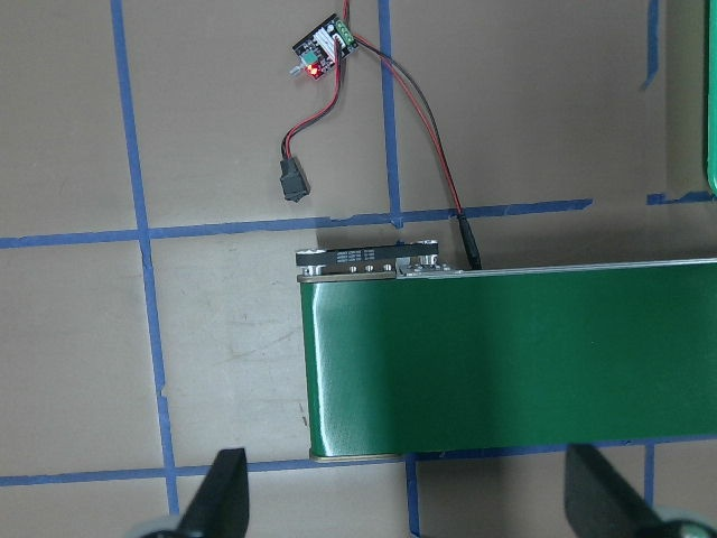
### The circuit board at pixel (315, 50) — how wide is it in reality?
3.4 cm.

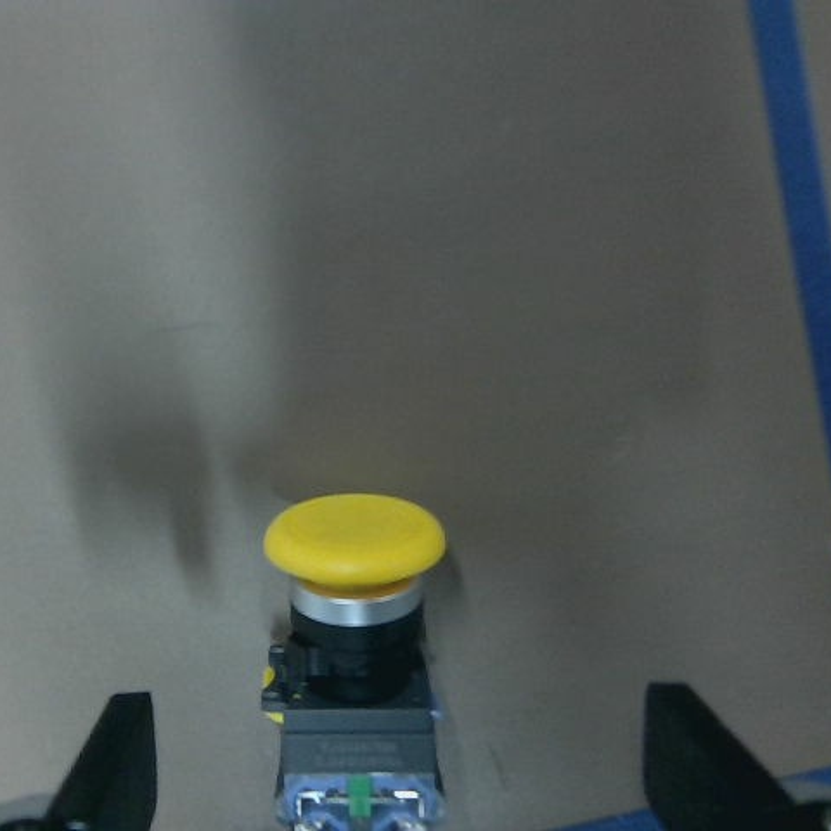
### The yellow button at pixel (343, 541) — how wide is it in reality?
3.7 cm.

